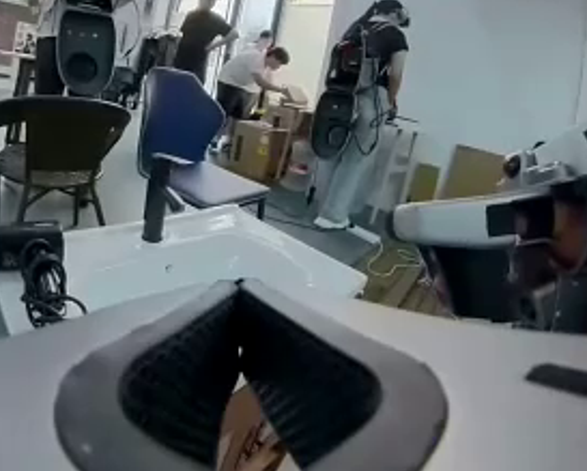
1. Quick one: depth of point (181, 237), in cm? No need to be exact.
The depth is 67 cm.
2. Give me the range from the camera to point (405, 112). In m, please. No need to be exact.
It's roughly 2.67 m from the lens.
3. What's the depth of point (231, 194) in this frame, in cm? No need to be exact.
It's roughly 112 cm from the lens.
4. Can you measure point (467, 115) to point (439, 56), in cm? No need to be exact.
About 54 cm, straight-line.
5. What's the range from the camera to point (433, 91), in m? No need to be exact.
Looks like 2.50 m.
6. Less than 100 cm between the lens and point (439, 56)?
no
